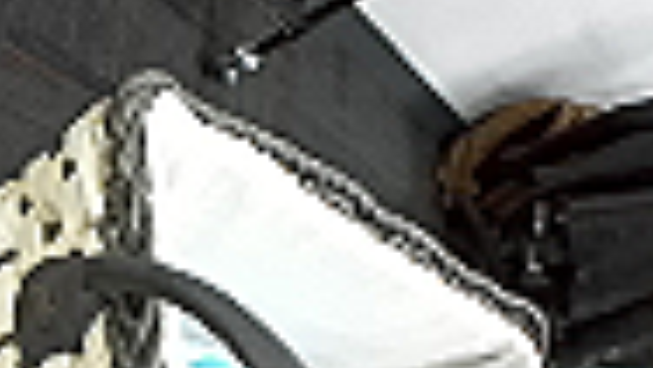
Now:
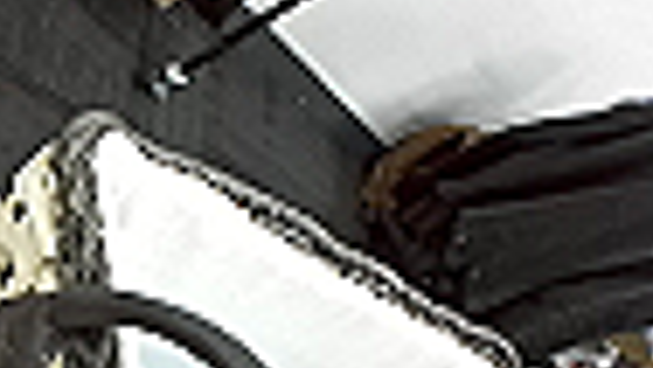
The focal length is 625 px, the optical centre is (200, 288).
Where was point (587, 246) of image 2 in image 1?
out of view
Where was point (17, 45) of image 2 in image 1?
[74, 31]
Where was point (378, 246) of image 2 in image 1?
[453, 234]
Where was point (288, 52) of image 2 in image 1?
[363, 21]
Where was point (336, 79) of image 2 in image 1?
[416, 51]
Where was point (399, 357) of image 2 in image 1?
moved
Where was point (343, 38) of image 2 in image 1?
[428, 4]
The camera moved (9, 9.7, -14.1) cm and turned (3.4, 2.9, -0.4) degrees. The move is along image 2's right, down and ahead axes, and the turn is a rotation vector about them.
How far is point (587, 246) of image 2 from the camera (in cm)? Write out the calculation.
In image 1: out of view, so can't triangulate
Depth ≈ 142.2 cm
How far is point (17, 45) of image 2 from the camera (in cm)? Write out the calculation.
In image 1: (74, 31)
Lens distortion: small
With the camera's turn undone = (74, 31) rotated by (-3.4, -2.9, 0.4) degrees = (46, 70)
Disparity in x = 46 − 17 = 29 px
Pixels from centre = 46 − 200 = -154 px
Depth = (focal length × move right − pixels from centre × move ahead) ÷ disparity = (625 × 9 − (-154) × (-14.1)) ÷ 29 = (5625 − 2171.4) ÷ 29 = 3453.6 ÷ 29 = 119.1 cm
